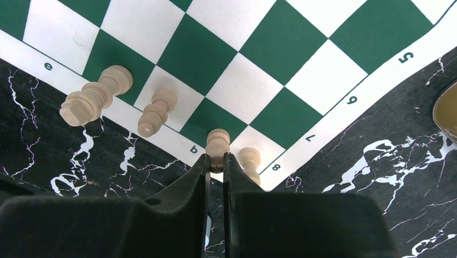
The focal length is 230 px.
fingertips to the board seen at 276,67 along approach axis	0.04 metres
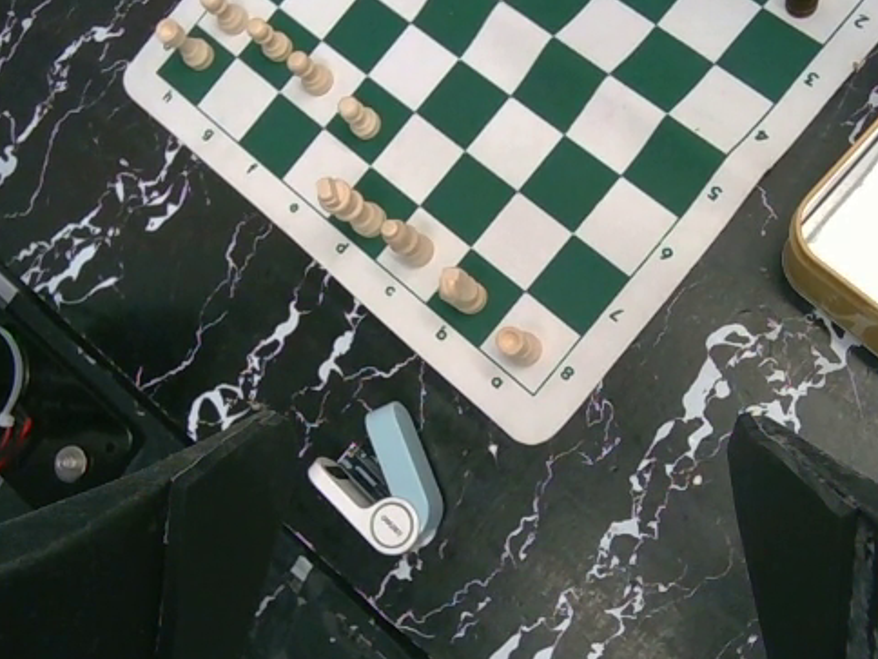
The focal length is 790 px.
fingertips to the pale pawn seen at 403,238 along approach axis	0.19 metres
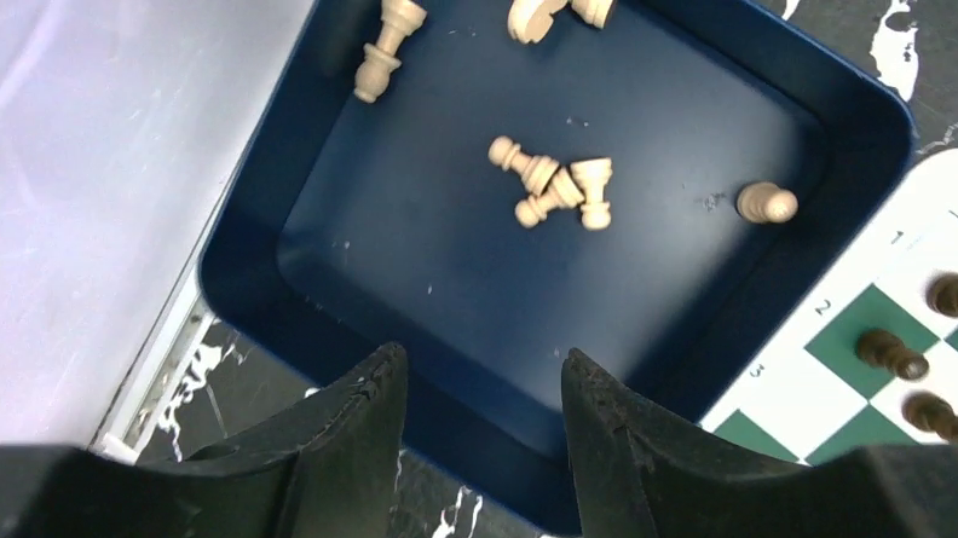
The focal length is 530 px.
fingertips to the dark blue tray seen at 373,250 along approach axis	0.09 metres
